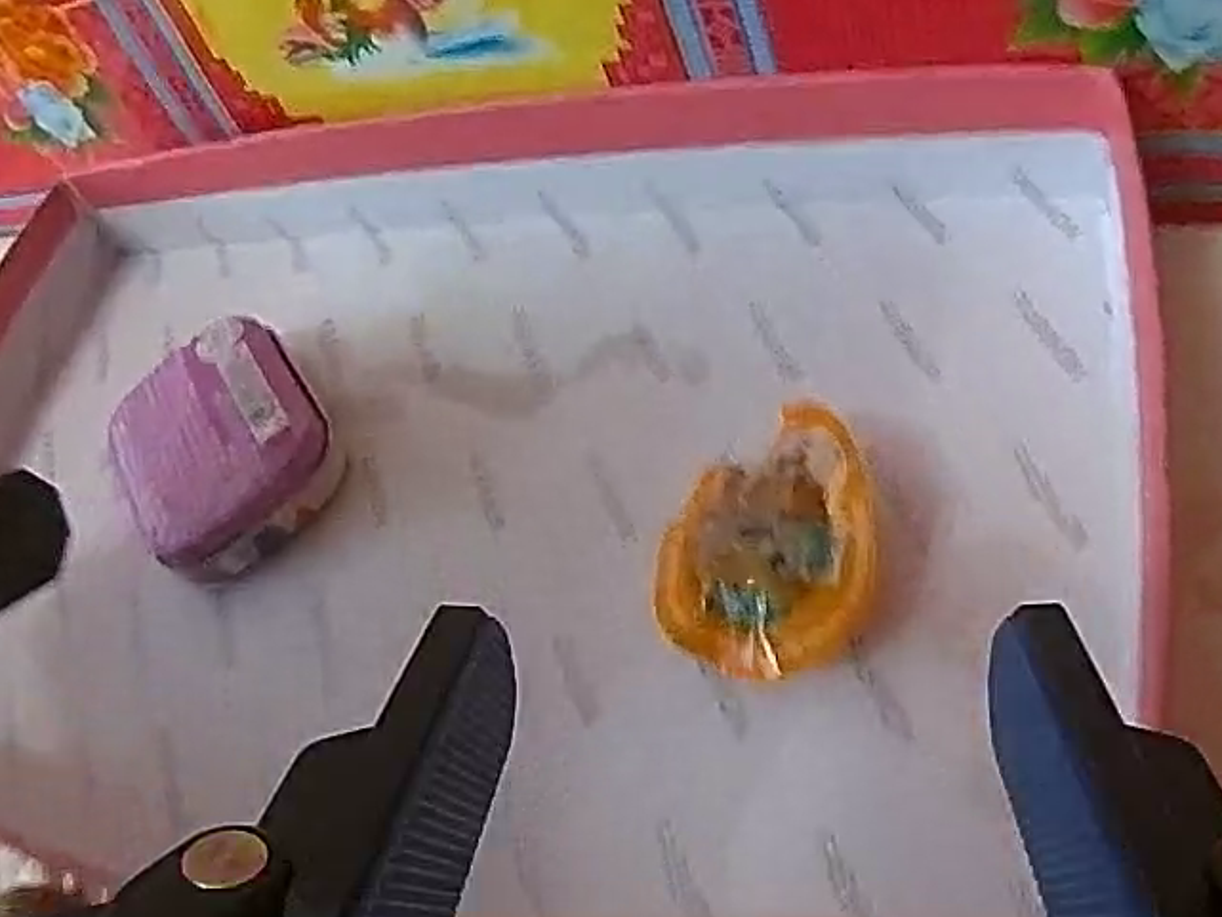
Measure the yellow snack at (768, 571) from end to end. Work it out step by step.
Physical span ≈ 4.3 cm
Edge pixels: (710, 664), (853, 437)
Span in the image = √((853 - 710)² + (664 - 437)²) = 268 px
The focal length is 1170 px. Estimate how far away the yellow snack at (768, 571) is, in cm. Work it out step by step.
Depth = focal length · physical span / span in the image = 1170 · 4.3 / 268 = 18.8 cm
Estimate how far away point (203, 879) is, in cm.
7.0
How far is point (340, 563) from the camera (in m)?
0.22
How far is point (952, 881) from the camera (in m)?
0.15
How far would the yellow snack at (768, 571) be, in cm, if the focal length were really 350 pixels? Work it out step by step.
Depth = focal length · physical span / span in the image = 350 · 4.3 / 268 = 5.6 cm
